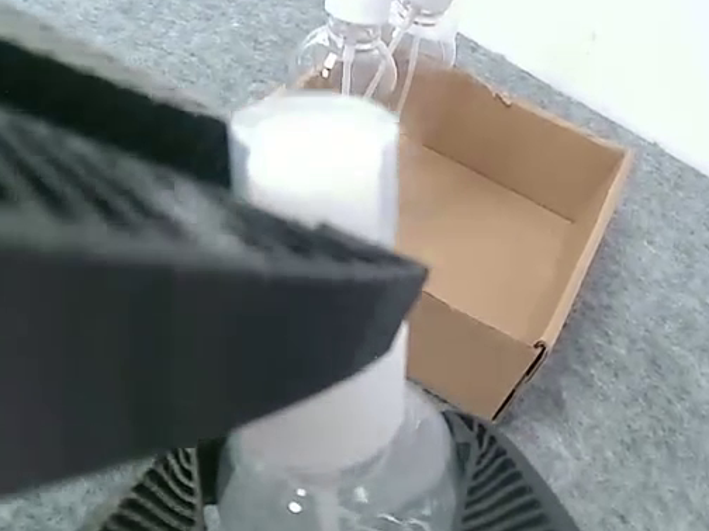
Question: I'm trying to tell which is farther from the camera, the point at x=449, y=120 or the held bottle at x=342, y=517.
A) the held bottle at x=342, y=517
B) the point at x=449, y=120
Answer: B)

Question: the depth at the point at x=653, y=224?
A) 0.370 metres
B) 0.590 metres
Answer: A)

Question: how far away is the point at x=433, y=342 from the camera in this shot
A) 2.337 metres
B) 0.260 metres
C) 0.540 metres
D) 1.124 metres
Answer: B)

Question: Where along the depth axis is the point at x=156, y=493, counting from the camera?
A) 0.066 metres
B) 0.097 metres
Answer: B)

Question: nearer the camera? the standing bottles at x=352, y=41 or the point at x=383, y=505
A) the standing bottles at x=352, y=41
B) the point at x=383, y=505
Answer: B)

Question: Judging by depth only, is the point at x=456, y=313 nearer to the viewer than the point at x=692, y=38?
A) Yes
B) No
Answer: A)

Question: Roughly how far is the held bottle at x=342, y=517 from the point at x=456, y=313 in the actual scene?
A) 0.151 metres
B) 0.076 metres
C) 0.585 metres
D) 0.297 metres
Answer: A)

